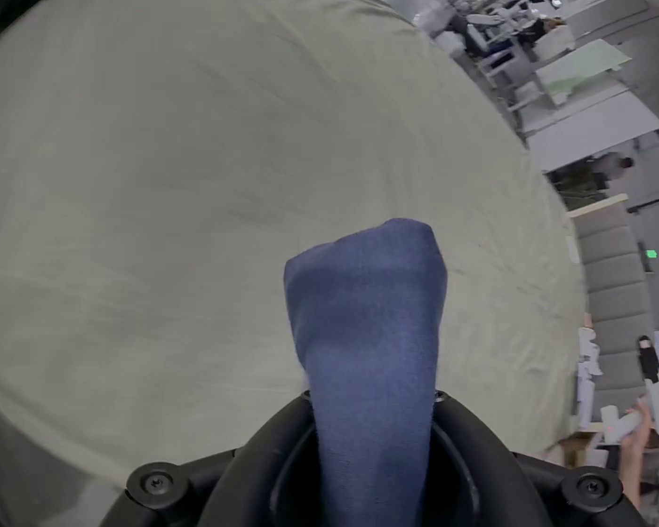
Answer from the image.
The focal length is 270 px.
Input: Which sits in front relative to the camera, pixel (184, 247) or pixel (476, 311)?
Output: Pixel (184, 247).
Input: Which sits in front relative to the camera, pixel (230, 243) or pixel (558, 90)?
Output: Pixel (230, 243).
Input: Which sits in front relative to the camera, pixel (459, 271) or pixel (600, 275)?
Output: Pixel (459, 271).
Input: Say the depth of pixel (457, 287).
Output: 0.366 meters.
